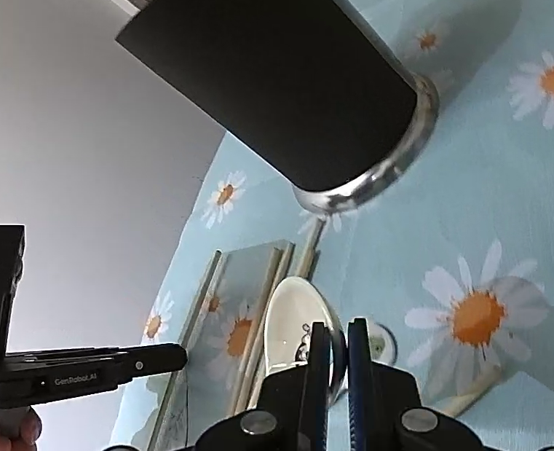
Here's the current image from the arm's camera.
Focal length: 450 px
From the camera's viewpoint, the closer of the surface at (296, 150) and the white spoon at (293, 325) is the white spoon at (293, 325).
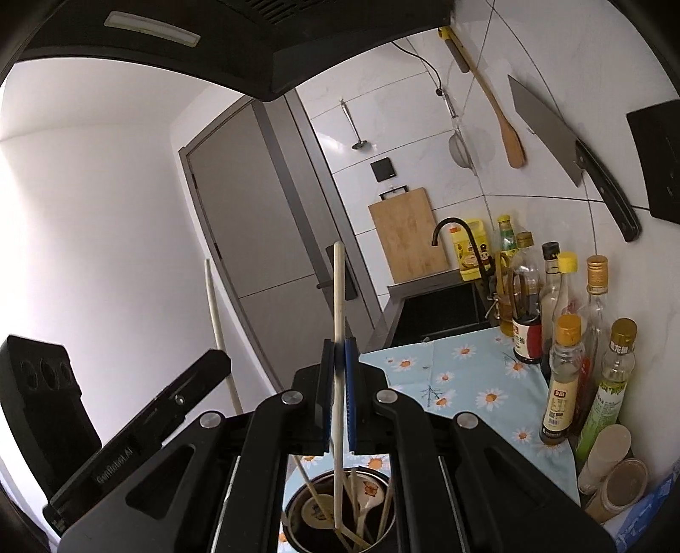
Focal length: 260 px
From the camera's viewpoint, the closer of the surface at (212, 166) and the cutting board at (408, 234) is the cutting board at (408, 234).
